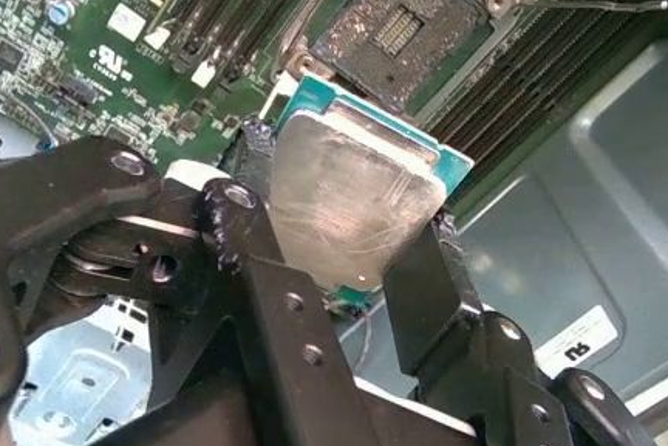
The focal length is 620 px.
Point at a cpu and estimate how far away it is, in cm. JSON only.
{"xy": [348, 189], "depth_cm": 14.4}
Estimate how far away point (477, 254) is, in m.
0.295
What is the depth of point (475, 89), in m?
0.276
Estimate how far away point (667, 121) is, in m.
0.242
